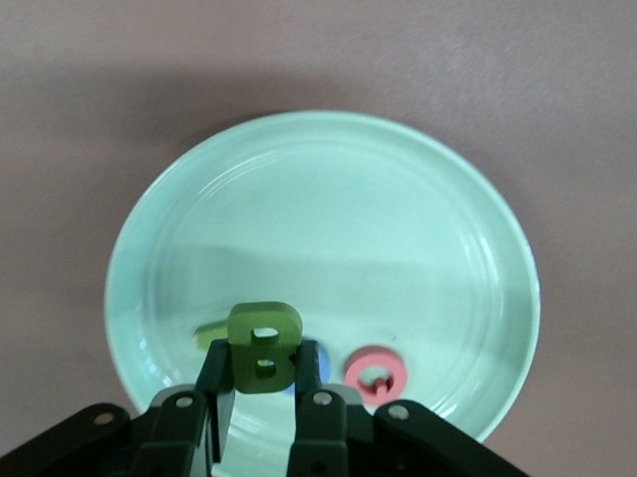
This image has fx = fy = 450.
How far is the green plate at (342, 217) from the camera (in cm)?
20.6
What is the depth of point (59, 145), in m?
0.22
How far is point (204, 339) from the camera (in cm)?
22.9
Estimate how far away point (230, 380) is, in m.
0.15
